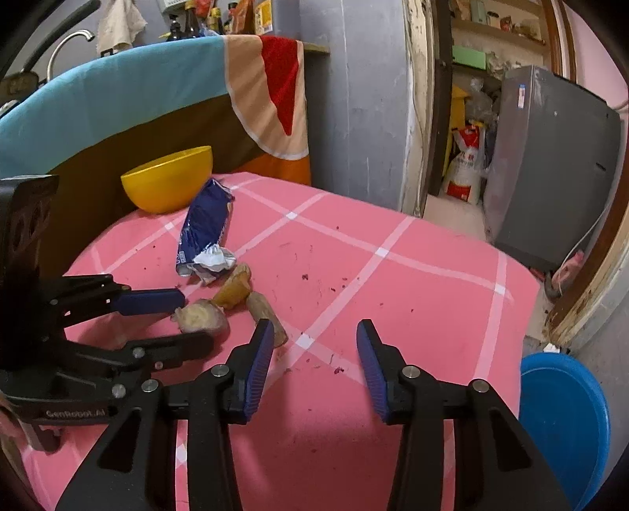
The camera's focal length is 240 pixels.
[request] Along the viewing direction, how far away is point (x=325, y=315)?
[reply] 16.1 cm.
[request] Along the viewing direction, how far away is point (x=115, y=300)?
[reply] 12.6 cm.
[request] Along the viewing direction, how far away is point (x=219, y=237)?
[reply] 21.7 cm.
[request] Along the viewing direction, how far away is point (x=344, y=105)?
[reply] 53.2 cm.
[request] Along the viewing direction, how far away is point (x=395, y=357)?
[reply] 8.5 cm.
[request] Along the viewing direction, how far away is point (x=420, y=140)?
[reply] 50.1 cm.
